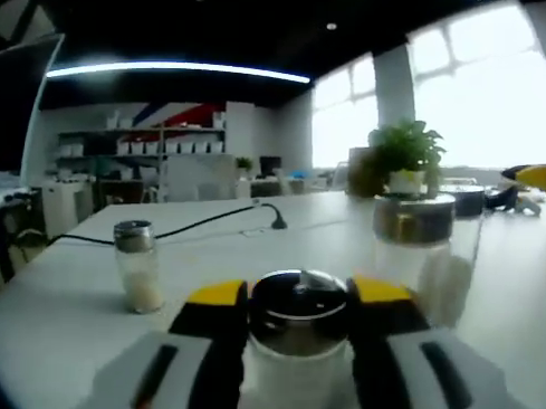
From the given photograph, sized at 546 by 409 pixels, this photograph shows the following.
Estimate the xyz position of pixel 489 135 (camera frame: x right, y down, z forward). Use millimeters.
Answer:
(2067, -597, 1438)

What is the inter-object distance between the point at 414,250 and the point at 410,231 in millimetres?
11

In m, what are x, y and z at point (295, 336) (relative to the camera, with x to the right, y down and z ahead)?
(0.008, 0.056, 0.087)

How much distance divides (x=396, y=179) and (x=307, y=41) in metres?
3.05

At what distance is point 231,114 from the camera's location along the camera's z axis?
4972 millimetres

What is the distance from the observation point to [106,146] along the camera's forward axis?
139.81 inches

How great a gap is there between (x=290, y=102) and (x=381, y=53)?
2646 mm

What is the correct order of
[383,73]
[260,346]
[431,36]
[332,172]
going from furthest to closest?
[332,172]
[383,73]
[431,36]
[260,346]

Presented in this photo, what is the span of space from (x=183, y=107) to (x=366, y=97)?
12.409 feet

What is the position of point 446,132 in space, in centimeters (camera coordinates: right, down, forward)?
(185.0, -73.3, 191.0)

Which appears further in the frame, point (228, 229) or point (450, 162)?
point (450, 162)

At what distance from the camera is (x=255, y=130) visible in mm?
5250

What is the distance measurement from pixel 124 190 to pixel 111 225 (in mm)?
4522

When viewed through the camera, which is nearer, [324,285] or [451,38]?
[324,285]

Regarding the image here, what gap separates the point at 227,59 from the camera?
3406 mm

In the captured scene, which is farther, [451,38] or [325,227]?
[451,38]

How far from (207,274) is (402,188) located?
2.665 ft

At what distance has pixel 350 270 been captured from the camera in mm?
302

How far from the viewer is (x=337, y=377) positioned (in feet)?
0.39

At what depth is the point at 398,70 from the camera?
2.31 metres

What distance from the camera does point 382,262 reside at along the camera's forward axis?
4.96 inches

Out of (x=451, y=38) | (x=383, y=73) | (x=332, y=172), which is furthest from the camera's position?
(x=332, y=172)

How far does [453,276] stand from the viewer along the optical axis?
0.455ft
